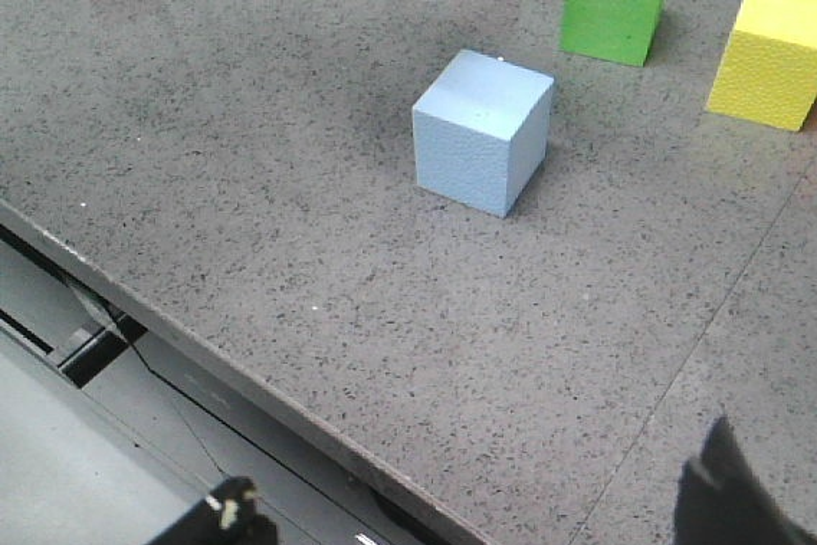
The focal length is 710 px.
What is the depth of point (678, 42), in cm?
51.5
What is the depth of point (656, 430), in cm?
34.2
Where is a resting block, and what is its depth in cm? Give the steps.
Position in the image: (482, 130)
Edges: (455, 200), (504, 61)
Span in pixels = sqrt((504 - 455)^2 + (200 - 61)^2) = 147 px
Physical span ≈ 8.3 cm
Distance = focal length * physical span / span in pixels = 710 * 8.3 / 147 = 40.1 cm
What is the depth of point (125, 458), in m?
1.202
